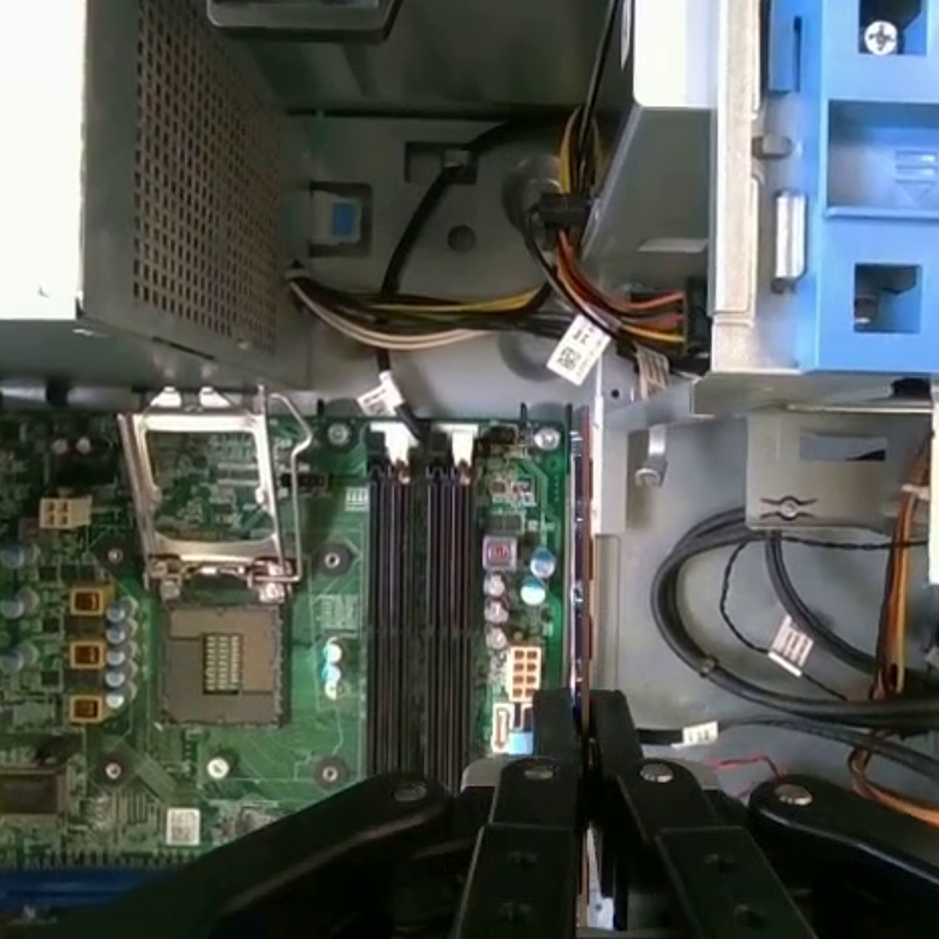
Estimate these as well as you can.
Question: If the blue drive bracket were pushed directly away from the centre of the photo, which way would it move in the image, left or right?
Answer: right

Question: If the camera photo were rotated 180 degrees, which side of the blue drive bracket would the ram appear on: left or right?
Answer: right

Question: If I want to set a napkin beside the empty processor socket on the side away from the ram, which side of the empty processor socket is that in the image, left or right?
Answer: left

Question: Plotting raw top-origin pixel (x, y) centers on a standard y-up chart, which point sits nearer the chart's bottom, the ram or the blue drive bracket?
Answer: the blue drive bracket

